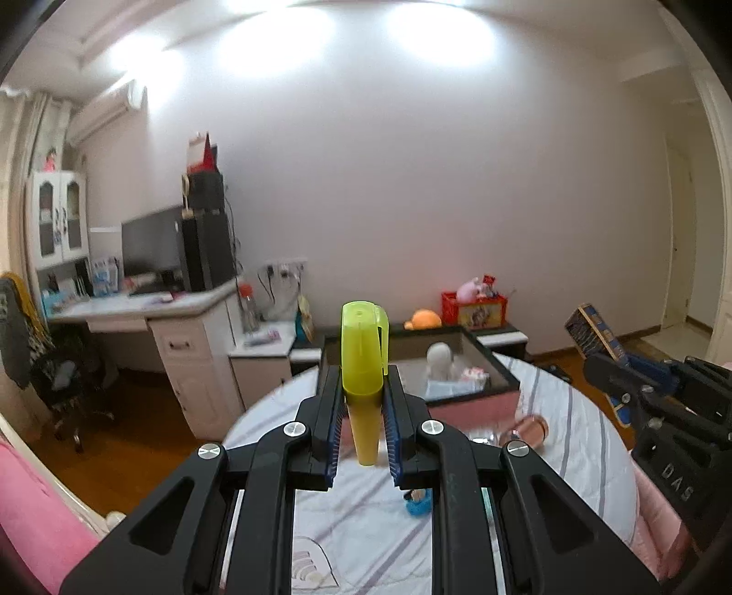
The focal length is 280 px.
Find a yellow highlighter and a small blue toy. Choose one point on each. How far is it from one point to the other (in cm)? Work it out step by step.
Yellow highlighter: at (363, 366), depth ≈ 10.2 cm
Small blue toy: at (417, 501), depth ≈ 21.6 cm
Offset across the image ≈ 17.6 cm
Depth offset = 21.6 - 10.2 = 11.4 cm
Distance = √(offset across the image² + depth offset²) = √(17.6² + 11.4²) = 21.0 cm
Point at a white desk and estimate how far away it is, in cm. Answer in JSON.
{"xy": [192, 315], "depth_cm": 99.5}
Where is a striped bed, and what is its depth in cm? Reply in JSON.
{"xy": [347, 539], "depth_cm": 19.1}
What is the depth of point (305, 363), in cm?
123.7
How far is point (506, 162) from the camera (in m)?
1.350
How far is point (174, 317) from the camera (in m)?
0.988
